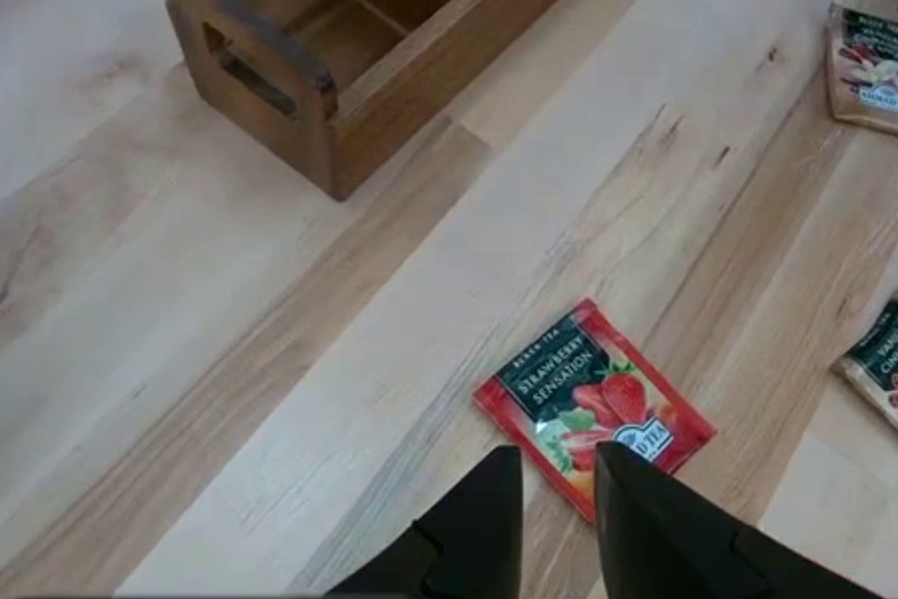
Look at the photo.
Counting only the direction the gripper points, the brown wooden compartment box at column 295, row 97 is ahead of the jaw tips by 0.145 m.
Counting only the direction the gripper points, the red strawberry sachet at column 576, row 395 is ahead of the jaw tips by 0.139 m.
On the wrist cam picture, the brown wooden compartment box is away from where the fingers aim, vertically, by 0.065 m up.
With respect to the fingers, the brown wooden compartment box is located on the left.
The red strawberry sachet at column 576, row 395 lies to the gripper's right.
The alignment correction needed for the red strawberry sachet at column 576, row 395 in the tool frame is 0.018 m right and 0.044 m down.
